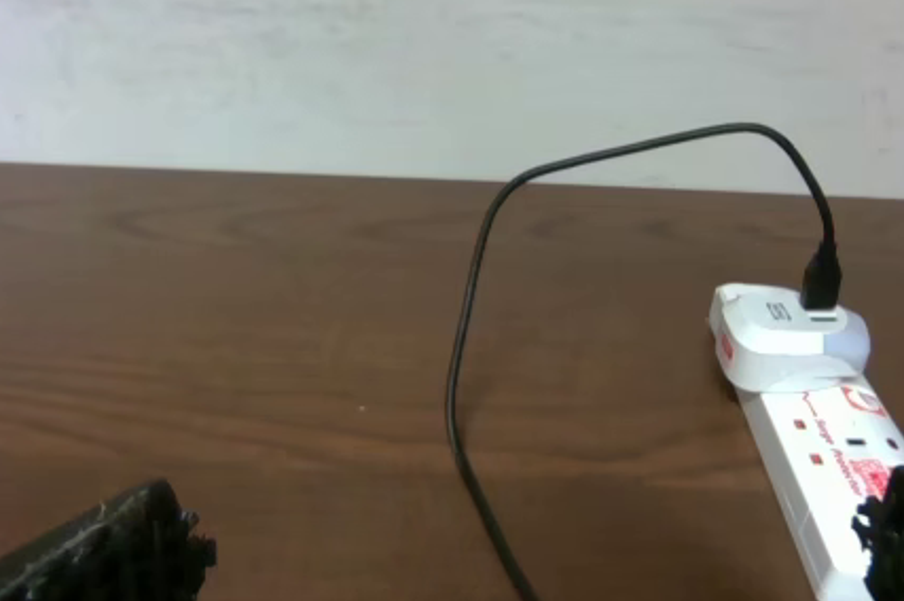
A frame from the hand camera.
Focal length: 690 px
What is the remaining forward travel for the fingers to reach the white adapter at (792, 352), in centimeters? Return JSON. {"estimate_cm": 21.3}
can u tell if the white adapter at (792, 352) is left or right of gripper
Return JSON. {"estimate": "right"}
